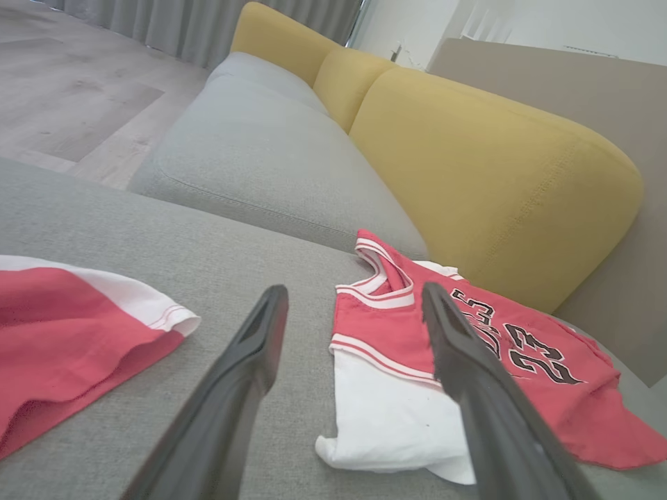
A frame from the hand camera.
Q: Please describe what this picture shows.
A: A two-fingered gripper reaches over a grey sofa with yellow cushions, where red and white clothing is lying.
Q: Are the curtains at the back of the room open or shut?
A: They look drawn shut
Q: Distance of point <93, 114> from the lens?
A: around 137.8 centimetres
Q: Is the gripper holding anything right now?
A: No, its fingers are apart with nothing gripped between them.
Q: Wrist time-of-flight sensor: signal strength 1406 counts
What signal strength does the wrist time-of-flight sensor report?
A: The sensor reports a signal strength of 1406 counts.
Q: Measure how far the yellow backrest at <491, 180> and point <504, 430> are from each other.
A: around 69.1 centimetres
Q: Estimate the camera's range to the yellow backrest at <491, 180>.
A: around 66.4 centimetres
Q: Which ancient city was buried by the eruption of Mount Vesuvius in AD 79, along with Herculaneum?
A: Pompeii
